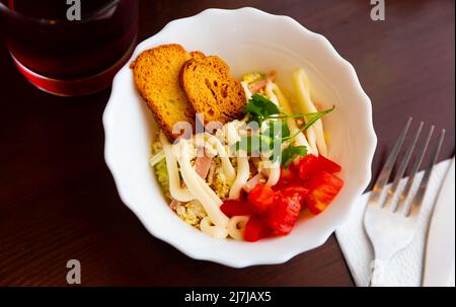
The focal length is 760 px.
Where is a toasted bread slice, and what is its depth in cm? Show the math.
Pixel: (164, 84)
Endpoints: (157, 47), (174, 139)
Apparent size = √((174 - 157)² + (139 - 47)²) = 94 px
Physical size ≈ 5.4 cm
Depth = focal length · physical size / apparent size = 760 · 5.4 / 94 = 43.7 cm
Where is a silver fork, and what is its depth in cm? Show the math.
Pixel: (396, 203)
Endpoints: (370, 284), (423, 124)
Apparent size = √((423 - 370)² + (284 - 124)²) = 169 px
Physical size ≈ 10.4 cm
Depth = focal length · physical size / apparent size = 760 · 10.4 / 169 = 46.8 cm
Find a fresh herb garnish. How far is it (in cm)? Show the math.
Pixel: (274, 131)
Endpoints: (247, 124), (308, 128)
Apparent size = √((308 - 247)² + (128 - 124)²) = 61 px
Physical size ≈ 3.5 cm
Depth = focal length · physical size / apparent size = 760 · 3.5 / 61 = 43.6 cm
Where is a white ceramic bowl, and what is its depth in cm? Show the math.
Pixel: (243, 57)
Endpoints: (118, 188), (355, 75)
Apparent size = √((355 - 118)² + (188 - 75)²) = 263 px
Physical size ≈ 15.1 cm
Depth = focal length · physical size / apparent size = 760 · 15.1 / 263 = 43.6 cm
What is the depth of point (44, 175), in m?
0.45
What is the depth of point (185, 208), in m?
0.43
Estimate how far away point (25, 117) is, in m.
0.46
